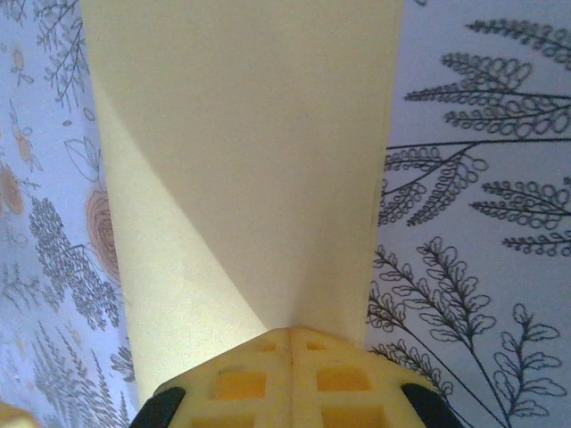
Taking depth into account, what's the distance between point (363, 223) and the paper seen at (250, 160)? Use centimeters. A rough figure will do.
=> 3 centimeters
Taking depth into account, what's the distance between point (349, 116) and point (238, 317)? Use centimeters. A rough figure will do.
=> 7 centimeters
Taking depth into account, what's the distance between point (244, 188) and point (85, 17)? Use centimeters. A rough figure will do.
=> 8 centimeters
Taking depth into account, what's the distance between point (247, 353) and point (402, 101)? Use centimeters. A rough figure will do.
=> 6 centimeters
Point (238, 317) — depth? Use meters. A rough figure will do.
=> 0.10 meters
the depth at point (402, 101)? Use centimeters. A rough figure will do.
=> 6 centimeters
